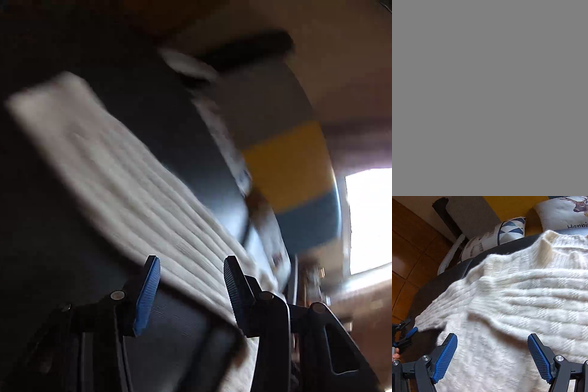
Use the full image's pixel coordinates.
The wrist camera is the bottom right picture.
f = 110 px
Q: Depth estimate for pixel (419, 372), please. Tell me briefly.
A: 1.9 inches, roughly.
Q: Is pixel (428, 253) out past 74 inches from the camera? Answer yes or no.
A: No.
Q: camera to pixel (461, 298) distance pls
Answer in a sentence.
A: I'd estimate 9.0 inches.
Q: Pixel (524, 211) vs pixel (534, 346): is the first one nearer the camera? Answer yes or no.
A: No.
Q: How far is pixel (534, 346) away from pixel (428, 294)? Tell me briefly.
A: Just about 22.7 inches.
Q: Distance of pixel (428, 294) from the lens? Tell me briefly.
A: 21.0 inches, roughly.
